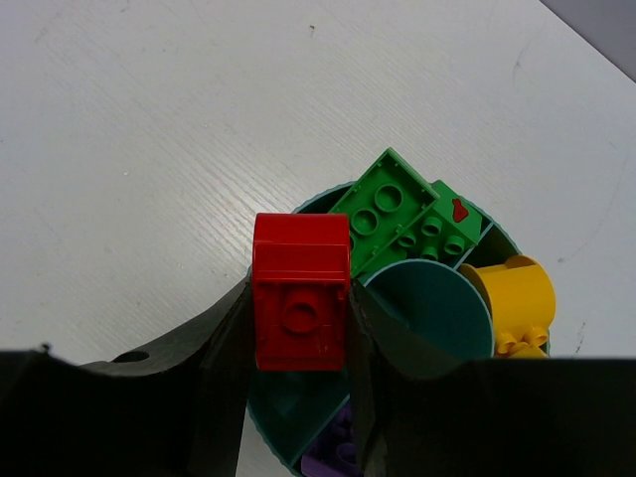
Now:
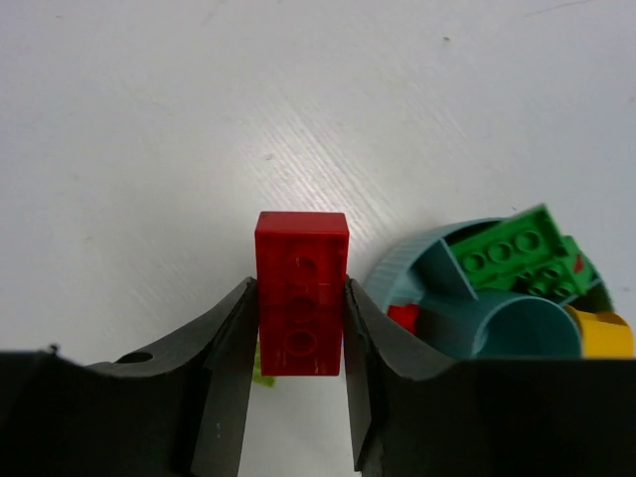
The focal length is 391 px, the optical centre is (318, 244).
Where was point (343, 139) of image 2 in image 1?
[212, 142]
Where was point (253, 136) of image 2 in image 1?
[110, 153]
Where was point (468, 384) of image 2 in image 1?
on the gripper
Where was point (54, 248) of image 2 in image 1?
out of view
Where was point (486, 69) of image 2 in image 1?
[359, 50]
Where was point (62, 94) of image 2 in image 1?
out of view
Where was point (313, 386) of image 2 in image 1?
hidden
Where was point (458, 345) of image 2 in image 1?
hidden
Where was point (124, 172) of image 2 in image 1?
out of view
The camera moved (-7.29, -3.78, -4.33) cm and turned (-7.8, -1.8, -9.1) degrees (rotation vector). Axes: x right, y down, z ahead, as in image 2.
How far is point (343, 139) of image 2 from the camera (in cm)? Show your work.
In image 1: (212, 142)
Lens distortion: small
Corrected for the turn = (212, 142) rotated by (7.8, 1.8, 9.1) degrees = (243, 68)
Disparity in x = 243 - 343 = -100 px
Pixels from centre = 243 - 318 = -75 px
Depth = (focal length × move right - pixels from centre × move ahead) / disparity = (391 × (-7.29) - (-75) × (-4.33)) / (-100) = (-2850.39 - 324.75) / (-100) = -3175.14 / (-100) = 31.8 cm
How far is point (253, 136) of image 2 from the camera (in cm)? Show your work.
In image 1: (110, 153)
Lens distortion: small
Corrected for the turn = (110, 153) rotated by (7.8, 1.8, 9.1) degrees = (138, 64)
Disparity in x = 138 - 253 = -115 px
Pixels from centre = 138 - 318 = -180 px
Depth = (focal length × move right - pixels from centre × move ahead) / disparity = (391 × (-7.29) - (-180) × (-4.33)) / (-115) = (-2850.39 - 779.4) / (-115) = -3629.79 / (-115) = 31.6 cm
